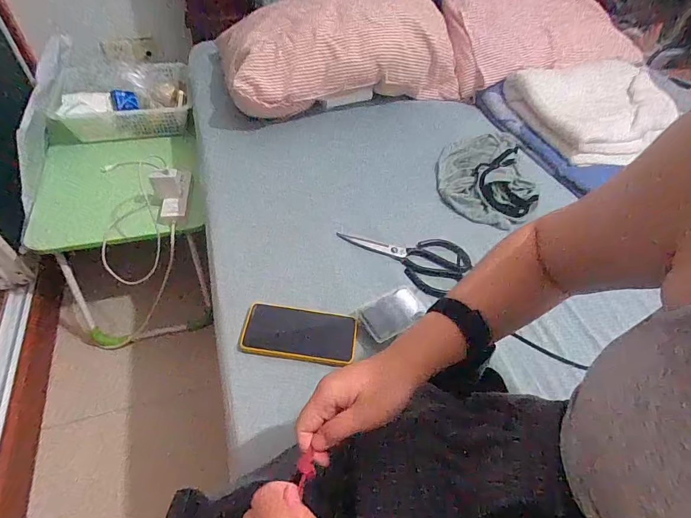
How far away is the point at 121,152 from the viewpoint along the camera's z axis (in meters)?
1.111

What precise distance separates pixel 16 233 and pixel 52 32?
566 millimetres

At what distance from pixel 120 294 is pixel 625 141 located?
1.320 m

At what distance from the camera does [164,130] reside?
3.615 feet

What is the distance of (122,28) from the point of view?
119.8 cm

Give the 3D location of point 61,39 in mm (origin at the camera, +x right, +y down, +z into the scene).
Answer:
(-765, -593, 1033)

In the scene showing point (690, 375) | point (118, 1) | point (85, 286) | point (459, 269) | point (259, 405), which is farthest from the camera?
point (118, 1)

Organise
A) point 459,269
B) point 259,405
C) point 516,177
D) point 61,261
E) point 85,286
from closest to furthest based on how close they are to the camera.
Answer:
point 259,405
point 459,269
point 516,177
point 61,261
point 85,286

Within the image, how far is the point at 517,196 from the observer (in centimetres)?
77.8

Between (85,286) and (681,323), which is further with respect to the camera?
(85,286)

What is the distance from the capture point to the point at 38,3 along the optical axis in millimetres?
1076

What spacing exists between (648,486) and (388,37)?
0.872 meters

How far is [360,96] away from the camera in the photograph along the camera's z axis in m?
0.963

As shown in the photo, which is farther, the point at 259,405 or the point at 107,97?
the point at 107,97

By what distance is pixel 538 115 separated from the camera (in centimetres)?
96.5

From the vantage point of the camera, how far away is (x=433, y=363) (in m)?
0.358

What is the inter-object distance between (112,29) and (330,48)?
84.1cm

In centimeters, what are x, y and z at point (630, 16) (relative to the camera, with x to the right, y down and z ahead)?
(104.5, -88.7, 140.1)

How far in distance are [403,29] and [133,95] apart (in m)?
0.720

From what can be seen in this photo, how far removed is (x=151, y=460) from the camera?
2.917 feet

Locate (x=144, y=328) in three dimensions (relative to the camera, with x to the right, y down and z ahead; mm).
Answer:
(-559, 193, 1065)

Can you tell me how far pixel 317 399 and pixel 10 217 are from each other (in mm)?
936

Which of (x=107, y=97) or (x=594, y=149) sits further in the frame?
(x=107, y=97)
